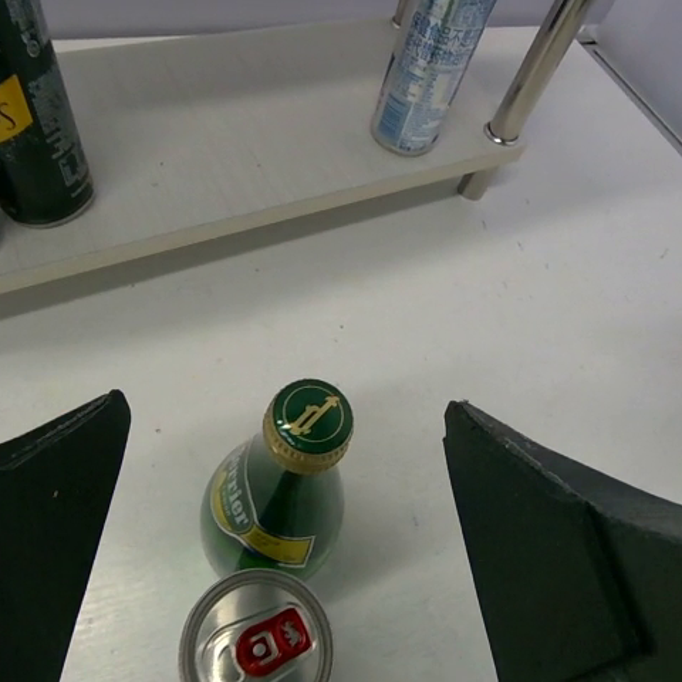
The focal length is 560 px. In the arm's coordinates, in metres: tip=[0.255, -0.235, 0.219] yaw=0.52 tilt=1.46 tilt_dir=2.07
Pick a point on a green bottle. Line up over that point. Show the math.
Green bottle: at (273, 498)
Where the gripper would land: (272, 442)
Offset right in the image ≈ 0.006 m
Offset up in the image ≈ -0.004 m
Image right, in the arm's axes = (cos(yaw), sin(yaw)) = (cos(0.52), sin(0.52)) = (0.868, 0.497)
Image up, in the arm's axes = (-sin(yaw), cos(yaw)) = (-0.497, 0.868)
Move = offset right × image right + offset up × image up = 0.006 × (0.868, 0.497) + (-0.004) × (-0.497, 0.868) = (0.007, 0.000) m
New position = tip + move = (0.255, -0.235) + (0.007, 0.000) = (0.262, -0.235) m
Distance to move = √(0.007² + 0.000²) = 0.007 m
Lined up before moving (within 0.02 m)? 0.007 < 0.02, so yes
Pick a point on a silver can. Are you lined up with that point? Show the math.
Silver can: at (255, 641)
Where the gripper would land: (272, 442)
Offset right in the image ≈ 0.003 m
Offset up in the image ≈ -0.049 m
Image right, in the arm's axes = (cos(yaw), sin(yaw)) = (cos(0.52), sin(0.52)) = (0.868, 0.497)
Image up, in the arm's axes = (-sin(yaw), cos(yaw)) = (-0.497, 0.868)
Move = offset right × image right + offset up × image up = 0.003 × (0.868, 0.497) + (-0.049) × (-0.497, 0.868) = (0.027, -0.041) m
New position = tip + move = (0.255, -0.235) + (0.027, -0.041) = (0.282, -0.276) m
Distance to move = √(0.027² + (-0.041)²) = 0.049 m
Lined up (within 0.02 m)? 0.049 ≥ 0.02, so no
